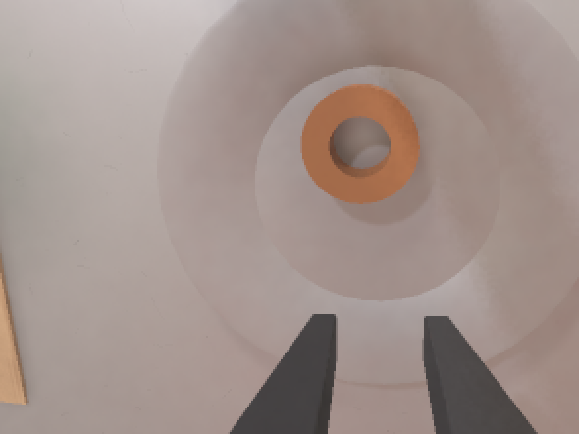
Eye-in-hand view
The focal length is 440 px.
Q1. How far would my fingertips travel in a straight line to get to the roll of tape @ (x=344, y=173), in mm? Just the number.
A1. 108

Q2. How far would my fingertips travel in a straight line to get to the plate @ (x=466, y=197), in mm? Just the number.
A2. 131

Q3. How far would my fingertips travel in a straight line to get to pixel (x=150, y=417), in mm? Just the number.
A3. 269

